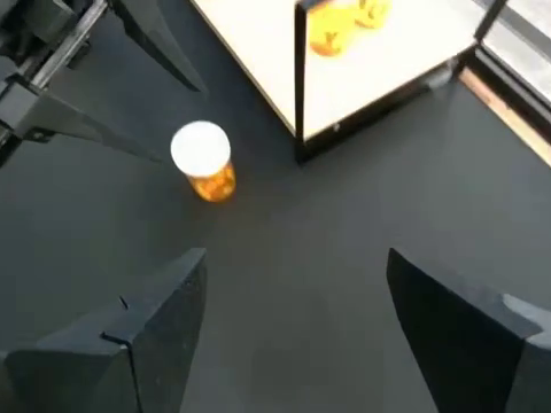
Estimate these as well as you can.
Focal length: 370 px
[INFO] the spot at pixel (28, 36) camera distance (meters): 0.196
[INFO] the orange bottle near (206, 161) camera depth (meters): 0.288
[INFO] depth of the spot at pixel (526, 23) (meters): 1.532
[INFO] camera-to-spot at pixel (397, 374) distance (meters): 0.292
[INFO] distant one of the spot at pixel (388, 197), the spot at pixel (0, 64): spot at pixel (0, 64)
